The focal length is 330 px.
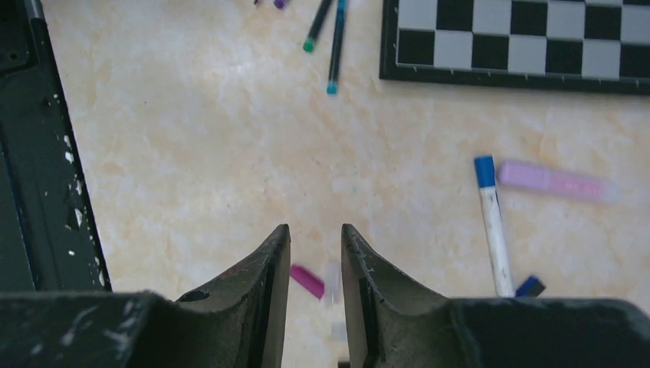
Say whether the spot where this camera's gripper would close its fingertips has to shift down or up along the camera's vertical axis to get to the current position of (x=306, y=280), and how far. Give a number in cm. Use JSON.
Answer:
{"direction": "down", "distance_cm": 7.0}

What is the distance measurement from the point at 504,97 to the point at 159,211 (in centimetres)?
36.6

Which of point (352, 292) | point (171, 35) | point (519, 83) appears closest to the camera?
point (352, 292)

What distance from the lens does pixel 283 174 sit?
13.00 inches

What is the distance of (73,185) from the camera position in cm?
32.8

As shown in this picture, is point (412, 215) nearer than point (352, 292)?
No

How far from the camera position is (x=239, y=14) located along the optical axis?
33.6cm

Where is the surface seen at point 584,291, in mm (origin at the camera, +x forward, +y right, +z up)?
(327, 259, -105)

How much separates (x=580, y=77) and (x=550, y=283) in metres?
0.202

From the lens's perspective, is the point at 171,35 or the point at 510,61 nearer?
the point at 510,61

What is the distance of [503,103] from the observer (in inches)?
13.13

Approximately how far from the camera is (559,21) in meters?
0.315

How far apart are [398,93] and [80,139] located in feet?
1.065

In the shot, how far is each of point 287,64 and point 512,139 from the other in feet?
0.788

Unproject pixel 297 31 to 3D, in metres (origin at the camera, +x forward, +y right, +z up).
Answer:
(0.336, -0.029, 0.158)

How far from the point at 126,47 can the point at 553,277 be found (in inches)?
19.26

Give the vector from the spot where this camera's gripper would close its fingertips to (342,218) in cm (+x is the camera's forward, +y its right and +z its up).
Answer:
(18.0, 2.1, -1.2)

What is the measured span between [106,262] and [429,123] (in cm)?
35.1

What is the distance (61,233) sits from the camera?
1.066 feet

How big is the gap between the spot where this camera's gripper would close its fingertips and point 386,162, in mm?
198

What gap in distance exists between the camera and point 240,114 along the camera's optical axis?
332 millimetres

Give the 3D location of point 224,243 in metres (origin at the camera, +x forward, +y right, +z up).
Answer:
(0.328, -0.100, -0.056)

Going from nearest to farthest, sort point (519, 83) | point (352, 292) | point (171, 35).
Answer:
1. point (352, 292)
2. point (519, 83)
3. point (171, 35)

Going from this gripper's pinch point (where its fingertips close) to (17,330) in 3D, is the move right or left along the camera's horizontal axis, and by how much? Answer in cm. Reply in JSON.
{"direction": "left", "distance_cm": 2.6}

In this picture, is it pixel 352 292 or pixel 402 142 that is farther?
pixel 402 142

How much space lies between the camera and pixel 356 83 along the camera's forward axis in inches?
13.14

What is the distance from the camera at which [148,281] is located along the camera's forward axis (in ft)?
1.069
